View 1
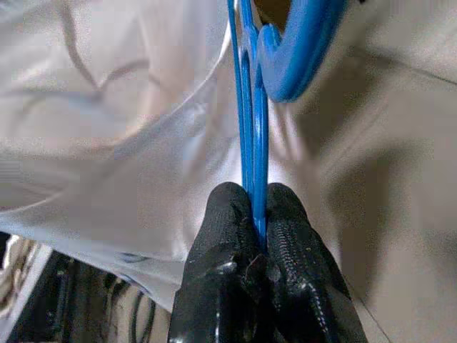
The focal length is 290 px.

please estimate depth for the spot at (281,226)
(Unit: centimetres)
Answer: 7 cm
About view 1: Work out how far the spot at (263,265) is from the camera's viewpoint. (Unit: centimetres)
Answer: 6 cm
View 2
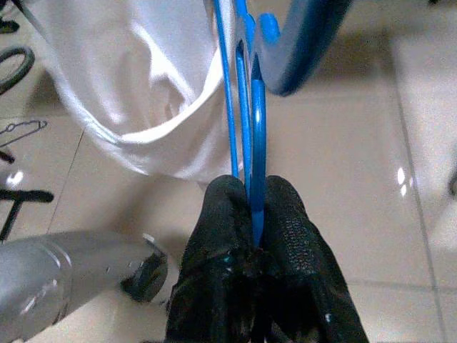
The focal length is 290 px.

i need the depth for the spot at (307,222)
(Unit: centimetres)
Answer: 7 cm
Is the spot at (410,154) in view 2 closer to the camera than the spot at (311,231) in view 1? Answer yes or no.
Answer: no
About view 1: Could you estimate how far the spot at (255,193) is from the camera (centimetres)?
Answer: 7 cm
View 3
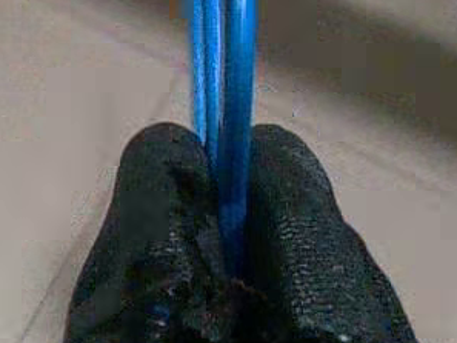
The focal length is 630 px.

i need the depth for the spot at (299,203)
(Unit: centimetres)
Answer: 7 cm
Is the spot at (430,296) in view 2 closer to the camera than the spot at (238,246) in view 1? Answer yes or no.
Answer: no
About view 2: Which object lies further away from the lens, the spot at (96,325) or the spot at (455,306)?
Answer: the spot at (96,325)
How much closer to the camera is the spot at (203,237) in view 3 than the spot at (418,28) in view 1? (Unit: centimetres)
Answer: 79 cm
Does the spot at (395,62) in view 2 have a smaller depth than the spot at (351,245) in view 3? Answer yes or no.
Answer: no
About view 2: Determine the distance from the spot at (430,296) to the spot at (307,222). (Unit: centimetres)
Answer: 78 cm
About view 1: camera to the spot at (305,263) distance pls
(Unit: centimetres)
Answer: 6 cm
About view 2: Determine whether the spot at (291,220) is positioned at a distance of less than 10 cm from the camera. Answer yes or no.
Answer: yes
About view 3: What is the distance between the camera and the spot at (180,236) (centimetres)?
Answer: 6 cm
